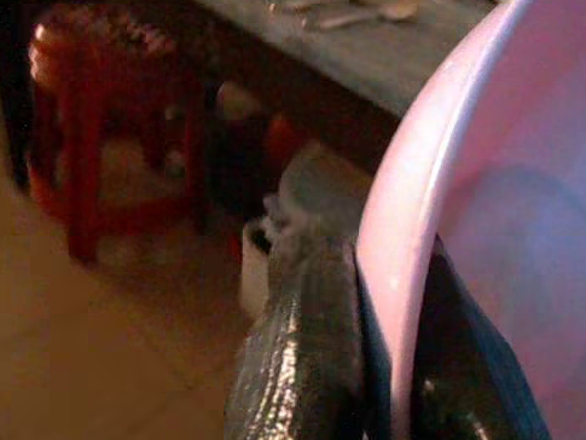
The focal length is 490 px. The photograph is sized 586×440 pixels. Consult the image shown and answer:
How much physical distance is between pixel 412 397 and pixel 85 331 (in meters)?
1.017

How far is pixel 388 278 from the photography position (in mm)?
67

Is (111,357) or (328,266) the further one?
(111,357)

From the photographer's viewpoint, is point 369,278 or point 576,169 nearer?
point 369,278

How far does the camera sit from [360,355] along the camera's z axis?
0.061m

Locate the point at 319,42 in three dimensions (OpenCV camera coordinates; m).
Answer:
(0.024, -0.160, 0.437)

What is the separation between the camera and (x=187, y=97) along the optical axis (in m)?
0.944

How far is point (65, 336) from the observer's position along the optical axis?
0.955 m

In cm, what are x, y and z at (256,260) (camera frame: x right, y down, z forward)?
(-6.5, 7.3, 89.7)

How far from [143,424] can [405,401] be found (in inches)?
35.79

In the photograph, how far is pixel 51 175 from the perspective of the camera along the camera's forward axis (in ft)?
3.657

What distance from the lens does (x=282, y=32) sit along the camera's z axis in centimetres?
43.8

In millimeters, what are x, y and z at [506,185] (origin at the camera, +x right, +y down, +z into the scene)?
(53, -9, 118)

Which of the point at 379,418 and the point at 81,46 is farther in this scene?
the point at 81,46

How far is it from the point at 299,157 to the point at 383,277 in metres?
0.841

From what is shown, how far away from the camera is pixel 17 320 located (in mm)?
959

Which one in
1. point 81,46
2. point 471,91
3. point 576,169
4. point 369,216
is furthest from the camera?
point 81,46

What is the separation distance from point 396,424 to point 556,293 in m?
0.089

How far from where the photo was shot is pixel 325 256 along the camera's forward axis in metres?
0.073

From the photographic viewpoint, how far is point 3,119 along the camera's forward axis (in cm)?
104.3

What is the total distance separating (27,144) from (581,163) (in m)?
1.191

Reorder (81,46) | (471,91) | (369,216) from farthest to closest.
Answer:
(81,46), (369,216), (471,91)

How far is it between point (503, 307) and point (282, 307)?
81mm
